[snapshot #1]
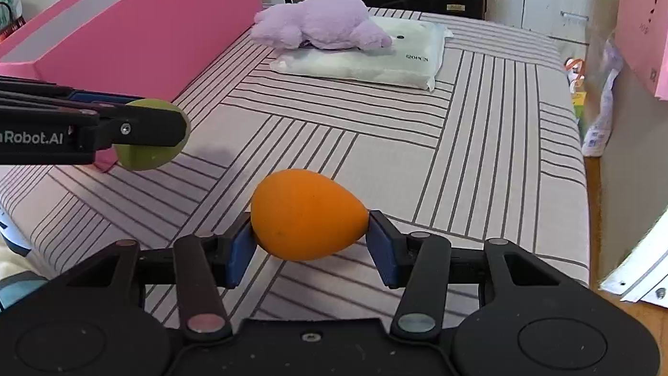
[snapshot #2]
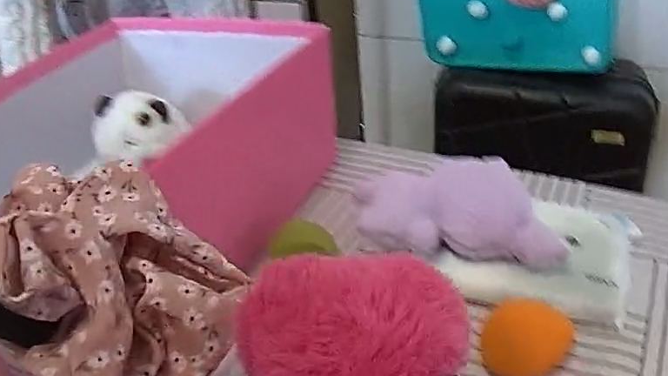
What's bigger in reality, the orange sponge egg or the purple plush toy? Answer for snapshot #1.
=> the purple plush toy
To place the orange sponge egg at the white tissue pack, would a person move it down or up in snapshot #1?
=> up
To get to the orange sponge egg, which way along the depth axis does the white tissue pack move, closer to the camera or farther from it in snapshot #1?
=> closer
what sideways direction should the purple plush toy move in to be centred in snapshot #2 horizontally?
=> left
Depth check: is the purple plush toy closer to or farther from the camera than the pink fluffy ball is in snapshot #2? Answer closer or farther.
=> farther
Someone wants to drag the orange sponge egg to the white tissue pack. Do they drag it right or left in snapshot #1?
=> right
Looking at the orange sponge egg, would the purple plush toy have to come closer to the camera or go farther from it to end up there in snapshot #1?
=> closer
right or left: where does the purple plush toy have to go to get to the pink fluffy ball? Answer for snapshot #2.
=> left
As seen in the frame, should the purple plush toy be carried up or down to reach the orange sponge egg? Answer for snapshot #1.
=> down
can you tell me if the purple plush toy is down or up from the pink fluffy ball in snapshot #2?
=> up
